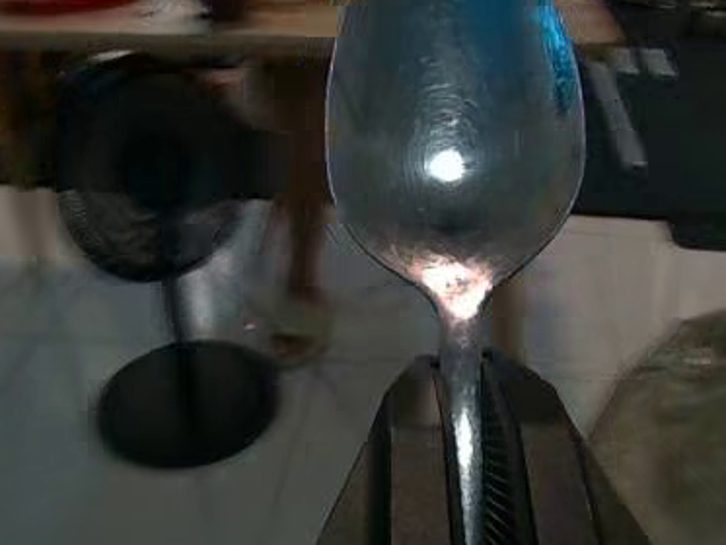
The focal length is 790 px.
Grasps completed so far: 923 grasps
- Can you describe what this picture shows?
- A dark gripper holds a shiny metal spoon upright, with a blurry black fan on a round base standing on a pale floor in the background.
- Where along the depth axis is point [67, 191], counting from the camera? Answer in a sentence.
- The depth is 1154 mm.
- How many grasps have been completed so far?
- So far, 923 grasps have been completed.
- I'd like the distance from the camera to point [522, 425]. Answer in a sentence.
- It's 82 mm away.
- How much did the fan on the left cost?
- Can't tell from the photo.
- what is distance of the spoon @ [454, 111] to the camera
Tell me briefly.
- Roughly 122 mm.
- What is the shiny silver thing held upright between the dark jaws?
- A metal spoon.
